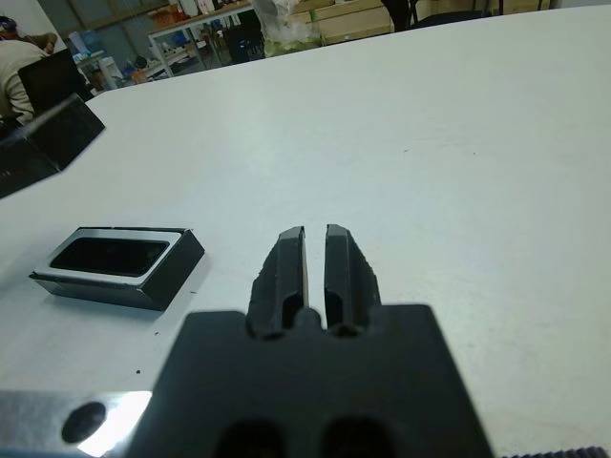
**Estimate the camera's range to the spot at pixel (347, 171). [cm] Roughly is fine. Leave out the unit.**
23

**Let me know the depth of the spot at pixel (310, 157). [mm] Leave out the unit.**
256

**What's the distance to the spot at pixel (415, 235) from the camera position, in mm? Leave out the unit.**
165

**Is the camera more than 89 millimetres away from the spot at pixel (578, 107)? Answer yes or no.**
Yes.

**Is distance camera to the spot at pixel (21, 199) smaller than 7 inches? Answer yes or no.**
No.

